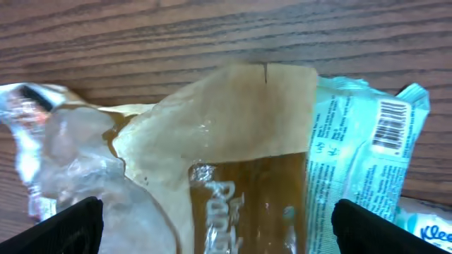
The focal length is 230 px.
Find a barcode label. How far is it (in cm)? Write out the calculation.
Pixel: (394, 109)
Endpoints: (387, 153), (396, 100)
Size in the image = √((396 − 387)² + (153 − 100)²) = 54 px
Real size ≈ 2.8 cm
Distance from the camera = focal length × real size / size in the image = 230 × 2.8 / 54 = 11.9 cm
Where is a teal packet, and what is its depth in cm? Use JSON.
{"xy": [369, 121], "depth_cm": 11.9}
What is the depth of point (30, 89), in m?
0.158
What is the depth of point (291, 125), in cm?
11.1
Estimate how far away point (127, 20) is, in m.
0.158
